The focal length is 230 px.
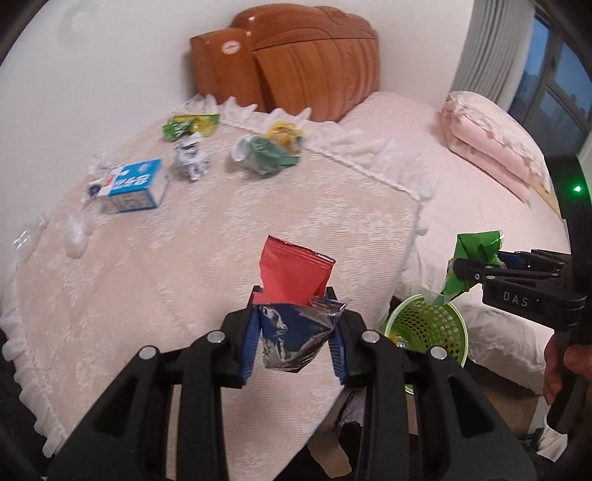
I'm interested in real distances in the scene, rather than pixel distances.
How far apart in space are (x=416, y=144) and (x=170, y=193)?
111.5 cm

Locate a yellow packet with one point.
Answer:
[285,133]

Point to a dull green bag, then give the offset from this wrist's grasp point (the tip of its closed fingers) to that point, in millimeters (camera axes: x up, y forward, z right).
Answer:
(268,157), offset (141, 145, -30)

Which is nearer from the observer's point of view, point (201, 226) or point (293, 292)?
point (293, 292)

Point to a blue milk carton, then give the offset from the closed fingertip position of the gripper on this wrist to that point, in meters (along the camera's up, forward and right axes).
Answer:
[129,187], offset (0.110, 0.121, -0.224)

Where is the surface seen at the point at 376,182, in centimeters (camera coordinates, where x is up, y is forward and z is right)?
(8.5, 30.6, 12.1)

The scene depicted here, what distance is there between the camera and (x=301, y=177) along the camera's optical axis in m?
0.310

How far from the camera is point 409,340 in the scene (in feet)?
2.228

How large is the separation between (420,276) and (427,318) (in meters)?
0.137

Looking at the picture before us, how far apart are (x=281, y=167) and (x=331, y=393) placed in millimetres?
283

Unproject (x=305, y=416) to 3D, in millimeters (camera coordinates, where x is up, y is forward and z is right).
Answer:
(-151, 154, 12)

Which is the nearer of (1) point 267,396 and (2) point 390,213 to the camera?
(1) point 267,396

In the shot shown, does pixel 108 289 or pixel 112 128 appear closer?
pixel 108 289

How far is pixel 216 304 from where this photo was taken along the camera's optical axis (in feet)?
0.695

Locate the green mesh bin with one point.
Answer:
(429,326)

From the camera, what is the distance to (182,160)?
0.283 meters

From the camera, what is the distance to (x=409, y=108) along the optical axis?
1.218 m

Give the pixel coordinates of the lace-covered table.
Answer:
(155, 281)

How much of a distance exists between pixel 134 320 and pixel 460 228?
0.931 metres

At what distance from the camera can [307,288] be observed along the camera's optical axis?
0.112 metres

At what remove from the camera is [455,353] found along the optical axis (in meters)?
0.454

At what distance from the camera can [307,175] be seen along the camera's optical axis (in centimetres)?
31.2

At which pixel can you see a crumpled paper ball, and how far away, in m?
(190, 160), 0.288 m
